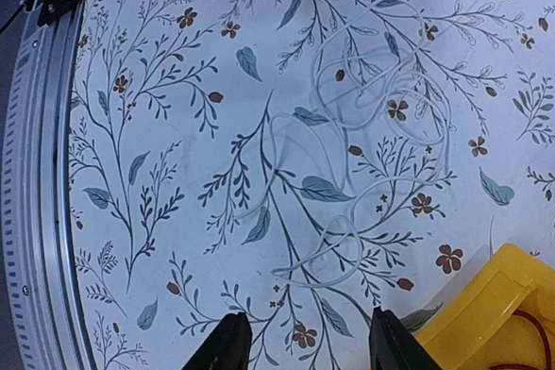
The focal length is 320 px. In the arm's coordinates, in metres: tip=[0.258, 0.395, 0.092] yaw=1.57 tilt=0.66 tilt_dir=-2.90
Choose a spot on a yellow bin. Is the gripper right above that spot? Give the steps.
Yellow bin: at (523, 329)
Going straight down, the gripper lands at: (334, 281)
Gap right in the image ≈ 0.115 m
Gap up in the image ≈ -0.041 m
Image right, in the arm's axes = (cos(yaw), sin(yaw)) = (cos(1.57), sin(1.57)) = (0.001, 1.000)
Image up, in the arm's axes = (-sin(yaw), cos(yaw)) = (-1.000, 0.001)
Move = gap right · image right + gap up · image up = 0.115 · (0.001, 1.000) + (-0.041) · (-1.000, 0.001) = (0.041, 0.115) m
Target = tip + move = (0.258, 0.395) + (0.041, 0.115) = (0.299, 0.510) m
Length of the move = √(0.041² + 0.115²) = 0.122 m
Lined up (within 0.02 m)? 0.122 ≥ 0.02, so no
